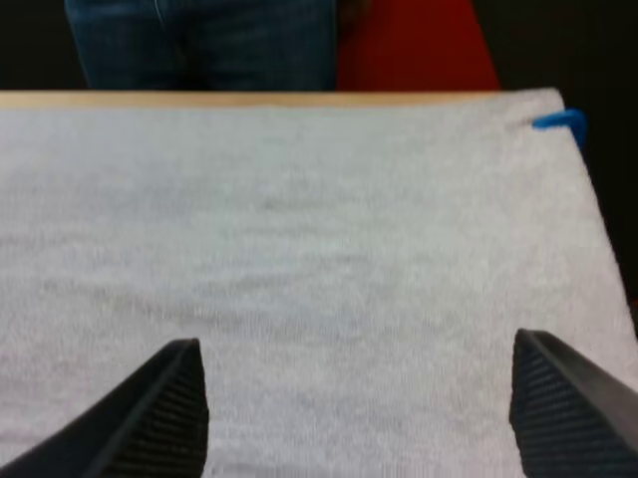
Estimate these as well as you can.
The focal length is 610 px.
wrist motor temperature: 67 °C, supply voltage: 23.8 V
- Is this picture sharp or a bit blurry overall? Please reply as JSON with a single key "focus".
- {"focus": "a bit blurry"}
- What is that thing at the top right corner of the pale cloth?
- It is a small, bright blue object that looks like a clip or clamp at the cloth's corner.
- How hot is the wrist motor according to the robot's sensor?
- The wrist motor temperature reads 67 °C.
- how far away is the white mat @ [300, 220] from the camera in this shot
- Roughly 55.3 centimeters
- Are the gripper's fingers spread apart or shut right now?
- Open, fingers spread apart
- Which has the lower depth value, the spot at [187, 309] or the desk @ [248, 99]?
- The spot at [187, 309]
- So how much further back is the spot at [460, 301] than the spot at [28, 424], then?
- Roughly 6.3 centimeters
